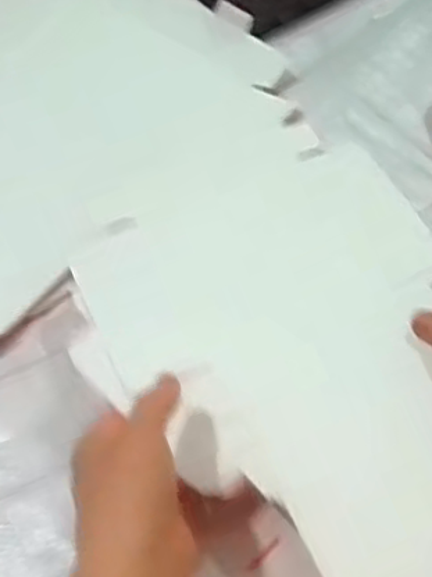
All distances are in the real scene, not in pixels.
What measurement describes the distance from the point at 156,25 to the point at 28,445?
0.370 meters

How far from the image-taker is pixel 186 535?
406 millimetres

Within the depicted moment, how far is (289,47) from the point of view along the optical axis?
27.78 inches

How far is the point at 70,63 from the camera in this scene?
68.9 cm

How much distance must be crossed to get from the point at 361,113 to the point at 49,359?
31.9cm

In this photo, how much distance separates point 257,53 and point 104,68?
129 mm

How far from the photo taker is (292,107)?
661 mm

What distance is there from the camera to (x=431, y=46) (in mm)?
701

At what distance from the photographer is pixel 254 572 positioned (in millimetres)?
478

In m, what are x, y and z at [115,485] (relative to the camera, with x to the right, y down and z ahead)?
(-0.047, 0.093, 0.389)

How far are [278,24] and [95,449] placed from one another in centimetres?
45.9

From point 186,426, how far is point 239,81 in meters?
0.321

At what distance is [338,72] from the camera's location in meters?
0.689

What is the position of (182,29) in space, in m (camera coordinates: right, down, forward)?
(-0.027, -0.220, 0.696)

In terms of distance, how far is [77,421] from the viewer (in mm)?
544

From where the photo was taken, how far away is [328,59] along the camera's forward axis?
696mm

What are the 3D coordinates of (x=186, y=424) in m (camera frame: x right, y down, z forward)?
(-0.017, 0.081, 0.482)
